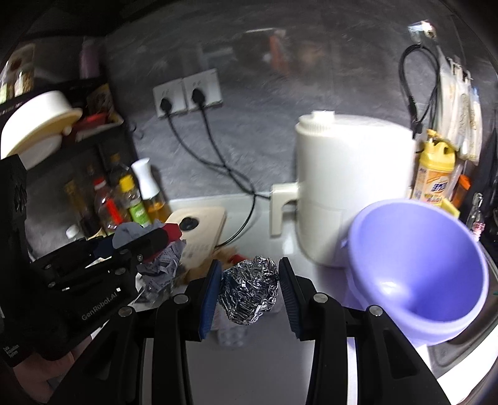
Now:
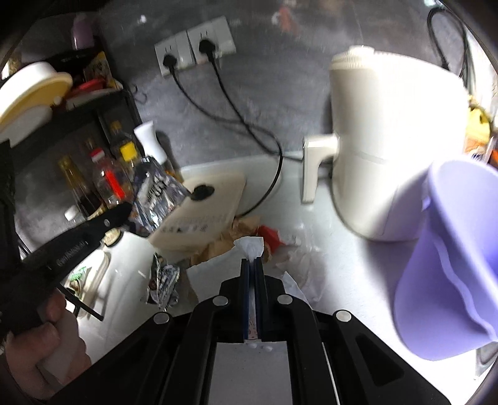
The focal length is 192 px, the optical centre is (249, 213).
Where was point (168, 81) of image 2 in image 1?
[163, 122]
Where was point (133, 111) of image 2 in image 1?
[131, 146]
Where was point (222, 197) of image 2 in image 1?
[205, 229]
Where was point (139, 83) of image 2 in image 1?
[138, 121]
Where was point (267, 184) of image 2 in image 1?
[243, 219]
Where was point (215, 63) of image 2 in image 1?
[204, 111]
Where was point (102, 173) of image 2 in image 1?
[103, 200]
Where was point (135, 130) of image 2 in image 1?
[133, 165]
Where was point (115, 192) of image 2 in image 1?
[113, 219]
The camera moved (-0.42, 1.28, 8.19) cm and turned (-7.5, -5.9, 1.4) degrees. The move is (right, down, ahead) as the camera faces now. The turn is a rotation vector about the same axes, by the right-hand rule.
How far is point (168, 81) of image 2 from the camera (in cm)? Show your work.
Same point in image 1: (163, 122)
Lens distortion: too large to triangulate
Depth ≈ 33.3 cm
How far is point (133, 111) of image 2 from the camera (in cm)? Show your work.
Same point in image 1: (131, 146)
Lens distortion: too large to triangulate
Depth ≈ 37.8 cm
